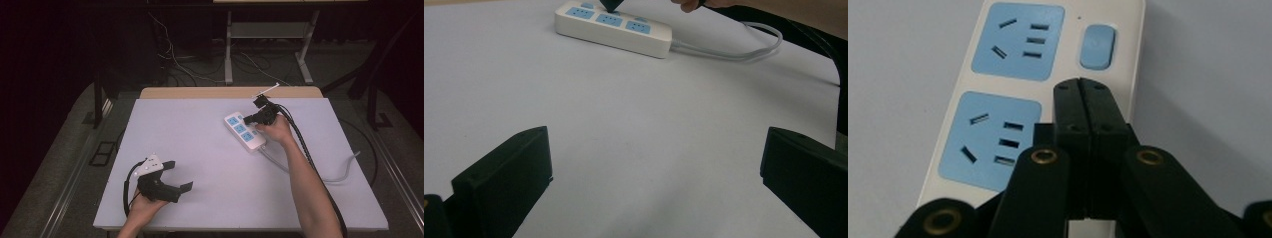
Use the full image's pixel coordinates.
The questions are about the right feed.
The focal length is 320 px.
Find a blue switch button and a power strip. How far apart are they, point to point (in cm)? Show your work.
Blue switch button: pixel (1098, 44), depth ≈ 12.1 cm
Power strip: pixel (1029, 87), depth ≈ 11.9 cm
Gap across the image ≈ 3.1 cm
Depth gap = 12.1 - 11.9 = 0.2 cm
Distance = √(gap across the image² + depth gap²) = √(3.1² + 0.2²) = 3.1 cm
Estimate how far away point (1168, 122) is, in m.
0.134
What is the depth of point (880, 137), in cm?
16.1
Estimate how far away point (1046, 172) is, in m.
0.067
